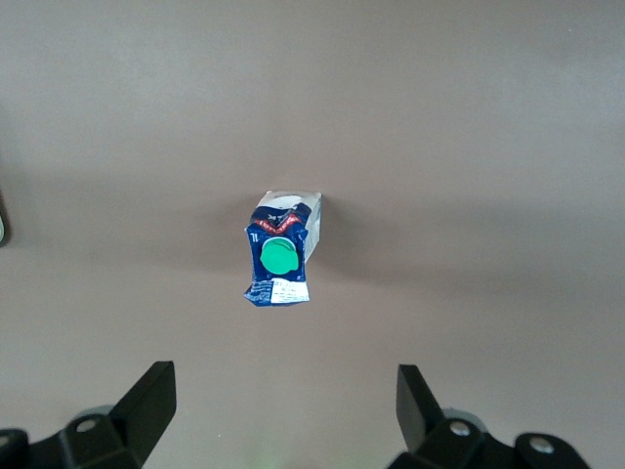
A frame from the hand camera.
From the wrist camera, does the green cap show up left or right of the gripper?
left
If I'm looking through this camera, how far away is the green cap? (in cm) Digits only.
35.0
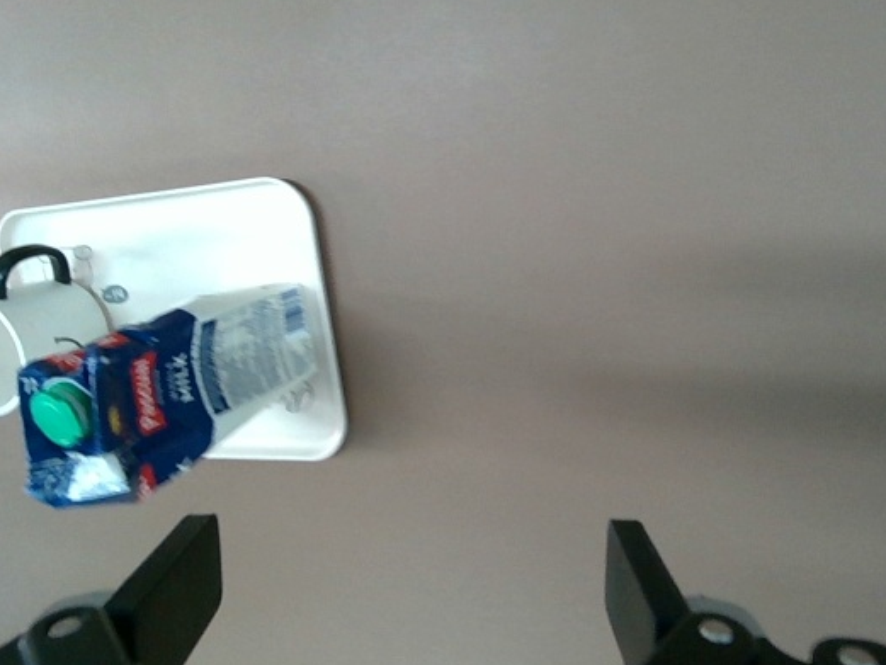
From the wrist camera, does the green cap show up left or right of the gripper?
left
If I'm looking through this camera, how far away is the green cap? (in cm) Digits only.
32.3
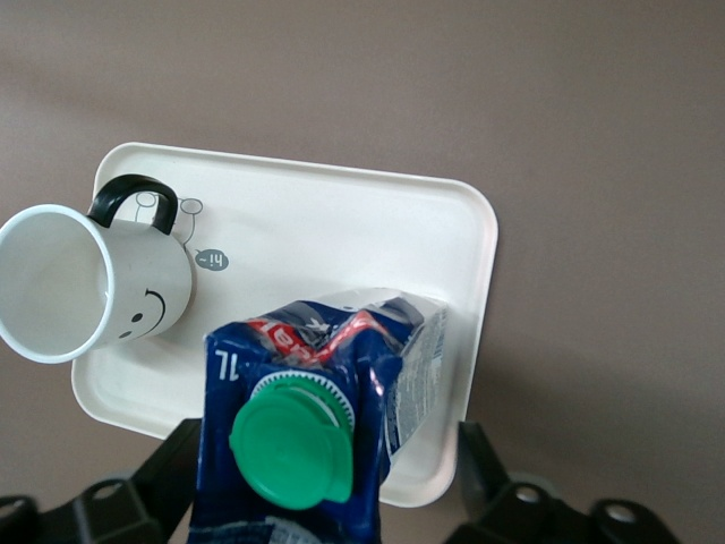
From the wrist camera, does the cup show up left or right of the gripper?
left
If I'm looking through this camera, how far away is the cup? (in cm) Digits only.
32.2
